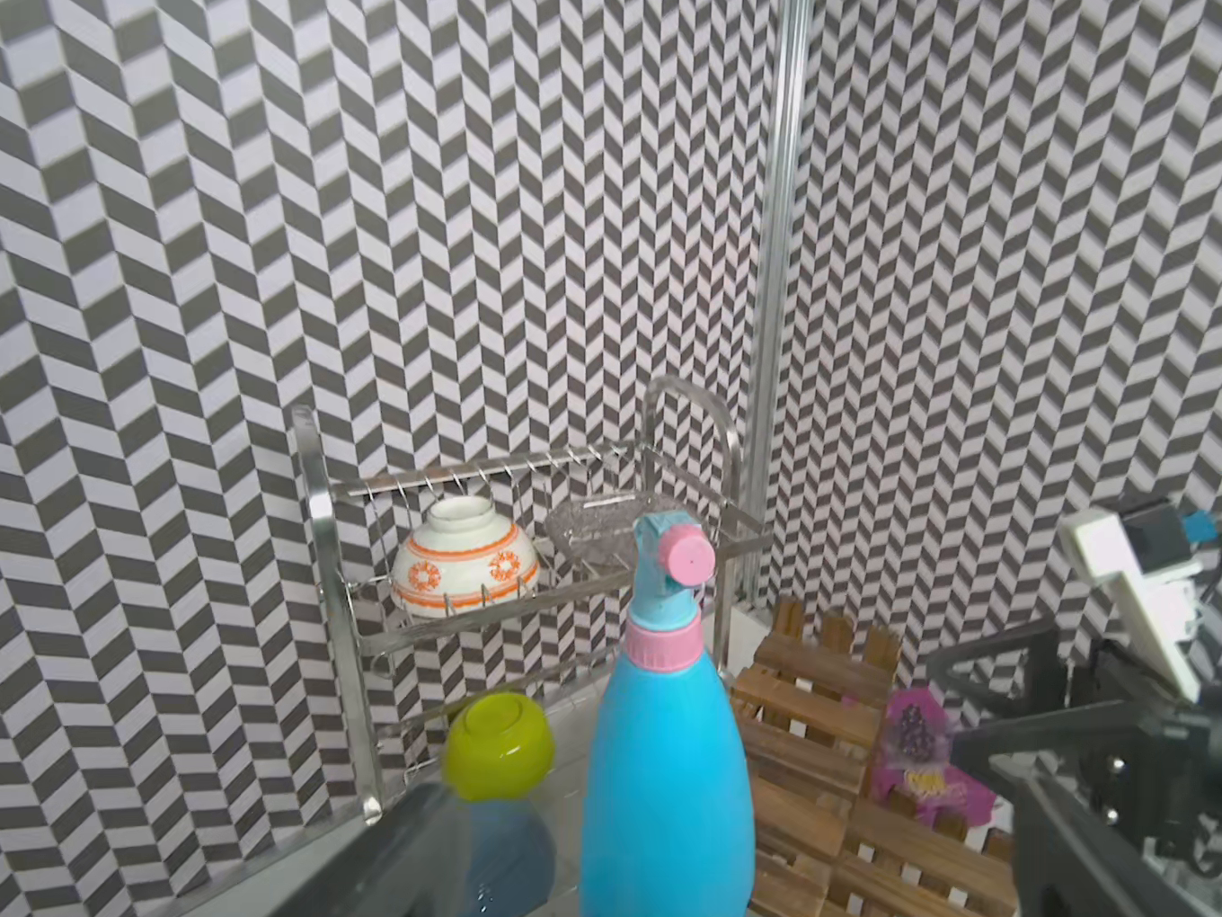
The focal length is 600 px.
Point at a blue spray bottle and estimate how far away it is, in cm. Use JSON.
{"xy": [670, 837], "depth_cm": 23.6}
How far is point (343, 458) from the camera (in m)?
0.537
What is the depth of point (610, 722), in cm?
23.9
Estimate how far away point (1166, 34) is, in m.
0.516
